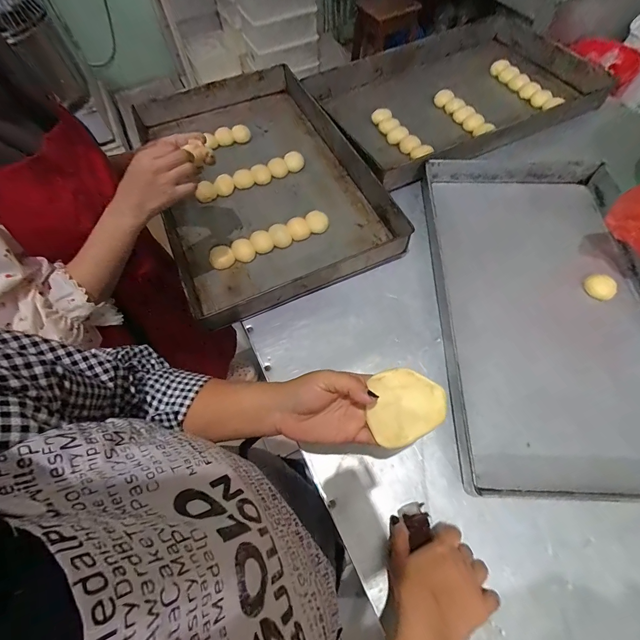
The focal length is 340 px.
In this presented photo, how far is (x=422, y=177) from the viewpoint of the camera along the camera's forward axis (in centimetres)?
74.4

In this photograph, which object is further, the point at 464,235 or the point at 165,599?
the point at 464,235

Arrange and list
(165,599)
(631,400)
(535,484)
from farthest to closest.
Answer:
(631,400), (535,484), (165,599)

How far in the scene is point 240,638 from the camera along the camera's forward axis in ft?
0.536

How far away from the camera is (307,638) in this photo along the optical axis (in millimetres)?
210

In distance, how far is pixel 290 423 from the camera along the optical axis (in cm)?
35.1

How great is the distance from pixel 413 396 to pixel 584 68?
1149 mm

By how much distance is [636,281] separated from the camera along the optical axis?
1.979ft

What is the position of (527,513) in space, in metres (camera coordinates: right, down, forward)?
(0.281, 0.262, 0.454)

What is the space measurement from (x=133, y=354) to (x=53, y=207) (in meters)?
0.224

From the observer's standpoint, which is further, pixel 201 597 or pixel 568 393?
pixel 568 393

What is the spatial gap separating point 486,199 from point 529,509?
24.29 inches

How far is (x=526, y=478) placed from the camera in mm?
475

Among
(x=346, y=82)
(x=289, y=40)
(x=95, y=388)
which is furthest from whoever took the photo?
(x=289, y=40)

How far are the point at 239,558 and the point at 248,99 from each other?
108.3 centimetres

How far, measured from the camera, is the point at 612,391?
54.2cm

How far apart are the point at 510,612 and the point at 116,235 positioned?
0.711 m

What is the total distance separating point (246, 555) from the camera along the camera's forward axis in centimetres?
19.5

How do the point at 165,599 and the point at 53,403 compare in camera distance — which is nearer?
the point at 165,599

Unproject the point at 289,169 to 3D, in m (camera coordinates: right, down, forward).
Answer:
(-0.072, -0.352, 0.785)

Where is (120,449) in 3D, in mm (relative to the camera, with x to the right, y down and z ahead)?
(-130, 84, 219)

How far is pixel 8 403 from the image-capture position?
0.188m

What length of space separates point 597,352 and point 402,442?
1.508ft
